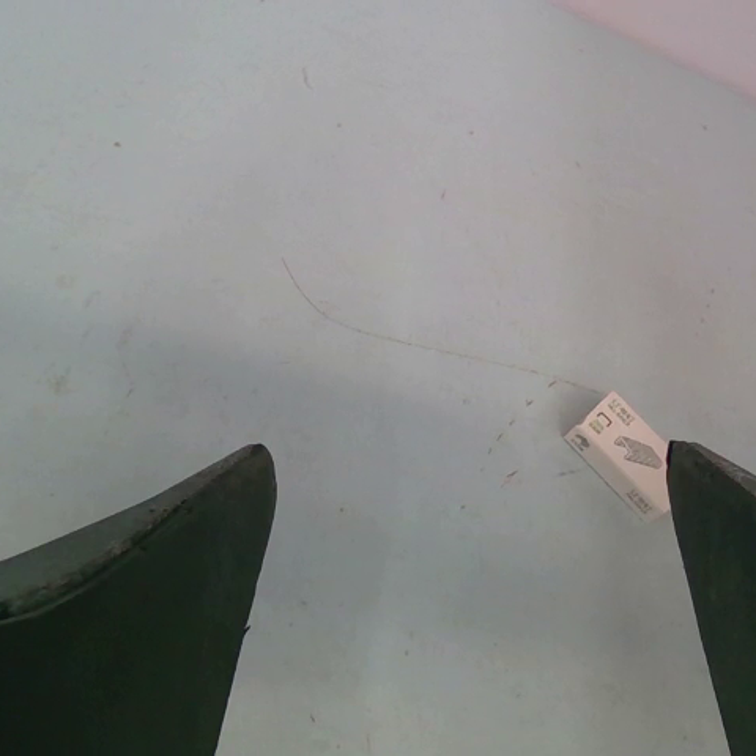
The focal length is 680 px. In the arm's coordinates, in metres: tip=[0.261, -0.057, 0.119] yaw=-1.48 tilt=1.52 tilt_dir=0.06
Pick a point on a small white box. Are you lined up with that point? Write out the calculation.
Small white box: at (615, 441)
Where the gripper would land if lowered straight down: (350, 612)
Gap right in the image ≈ 0.107 m
Gap up in the image ≈ 0.082 m
Image right, in the arm's axes = (cos(yaw), sin(yaw)) = (cos(-1.48), sin(-1.48)) = (0.091, -0.996)
Image up, in the arm's axes = (-sin(yaw), cos(yaw)) = (0.996, 0.091)
Move = gap right * image right + gap up * image up = 0.107 * (0.091, -0.996) + 0.082 * (0.996, 0.091) = (0.091, -0.099) m
Goal = tip + move = (0.261, -0.057) + (0.091, -0.099) = (0.352, -0.156) m
Distance to move = sqrt(0.091^2 + (-0.099)^2) = 0.134 m
Lined up (within 0.02 m)? 0.134 >= 0.02, so no
